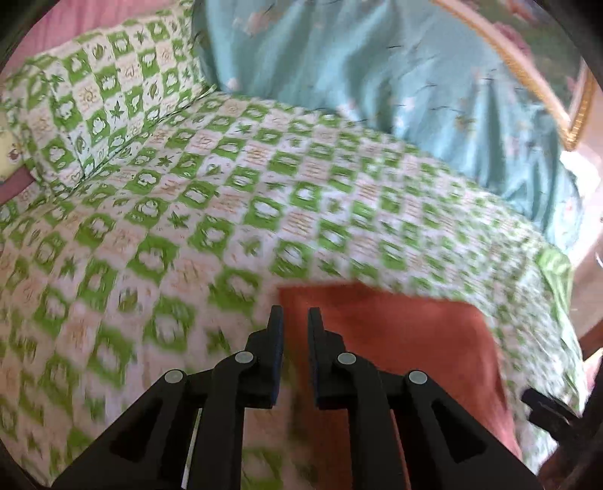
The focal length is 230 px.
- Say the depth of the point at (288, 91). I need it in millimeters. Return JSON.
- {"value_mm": 351}
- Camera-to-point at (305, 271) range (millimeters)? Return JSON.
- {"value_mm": 230}
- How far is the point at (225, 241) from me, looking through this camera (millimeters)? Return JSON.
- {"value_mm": 220}
